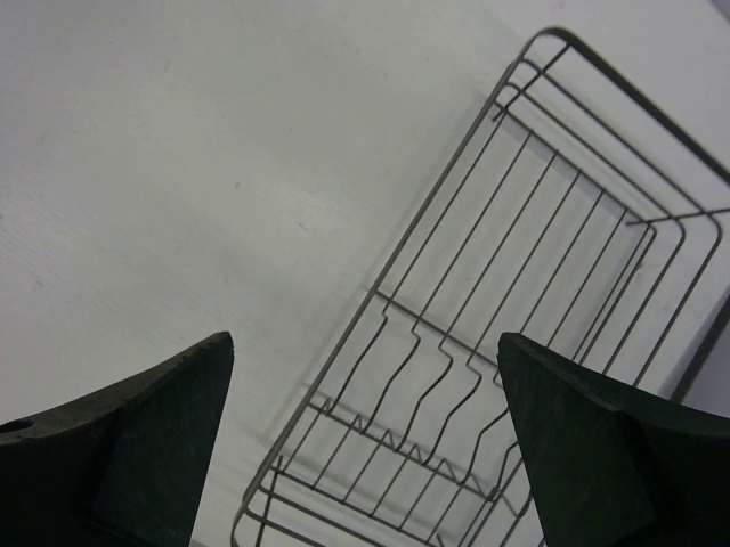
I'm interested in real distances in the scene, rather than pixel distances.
- spatial distance the spot at (11, 368) to the spot at (363, 22): 0.391 m.
- lens-to-spot at (325, 234) distance: 0.380 m.
- depth at the spot at (676, 33): 0.435 m.
- estimated depth of the spot at (11, 131): 0.325 m.
- direct distance the spot at (155, 33)–the spot at (11, 131): 0.127 m.
